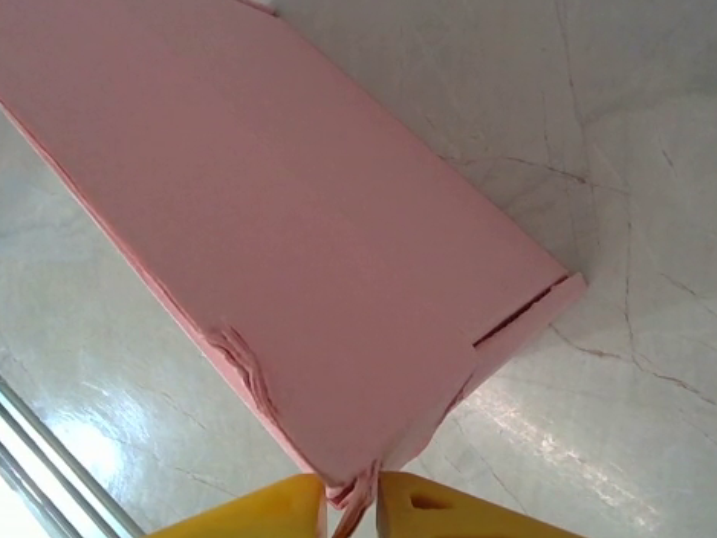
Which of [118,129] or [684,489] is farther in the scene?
[684,489]

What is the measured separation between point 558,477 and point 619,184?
0.323ft

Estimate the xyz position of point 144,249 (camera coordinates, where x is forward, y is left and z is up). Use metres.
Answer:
(0.086, 0.031, 0.003)

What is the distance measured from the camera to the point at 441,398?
0.096m

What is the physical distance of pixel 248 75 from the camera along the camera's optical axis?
0.483 ft

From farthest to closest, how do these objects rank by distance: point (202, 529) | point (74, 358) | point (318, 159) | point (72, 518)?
point (72, 518), point (74, 358), point (318, 159), point (202, 529)

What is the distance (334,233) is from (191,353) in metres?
0.194

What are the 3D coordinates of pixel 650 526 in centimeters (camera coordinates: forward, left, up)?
(19.0, -9.2, -8.1)

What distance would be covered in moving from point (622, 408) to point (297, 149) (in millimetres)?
131

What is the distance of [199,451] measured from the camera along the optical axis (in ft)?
0.967

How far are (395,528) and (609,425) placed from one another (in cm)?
14.2

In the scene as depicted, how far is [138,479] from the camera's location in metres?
0.326

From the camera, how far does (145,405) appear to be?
1.018 feet

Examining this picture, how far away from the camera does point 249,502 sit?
79mm

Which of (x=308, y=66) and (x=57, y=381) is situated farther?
(x=57, y=381)

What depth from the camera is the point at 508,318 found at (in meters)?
0.127

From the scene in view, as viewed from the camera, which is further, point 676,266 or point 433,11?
point 433,11

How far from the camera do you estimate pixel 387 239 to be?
123mm

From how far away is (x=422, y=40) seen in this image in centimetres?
20.0

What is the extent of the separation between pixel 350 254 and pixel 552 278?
0.079 meters

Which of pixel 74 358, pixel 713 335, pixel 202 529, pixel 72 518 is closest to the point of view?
pixel 202 529

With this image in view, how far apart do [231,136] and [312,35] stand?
12.0 cm

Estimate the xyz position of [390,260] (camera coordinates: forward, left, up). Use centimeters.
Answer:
(11.7, -0.6, 0.2)
